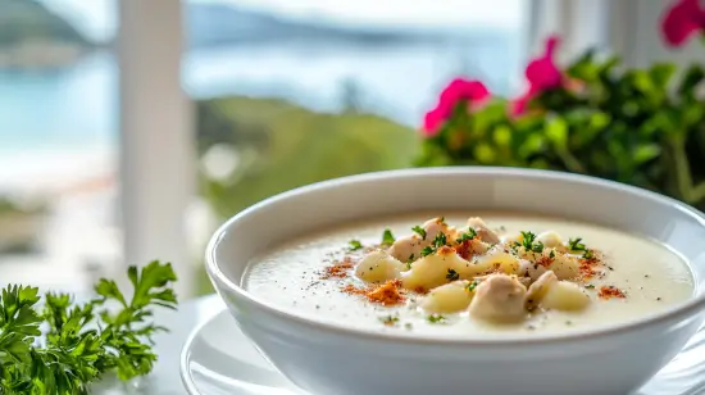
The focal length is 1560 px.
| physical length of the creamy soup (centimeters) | 15.9 |
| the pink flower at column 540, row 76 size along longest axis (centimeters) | 4.8 |
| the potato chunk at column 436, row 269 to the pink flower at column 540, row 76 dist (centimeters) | 35.0 |
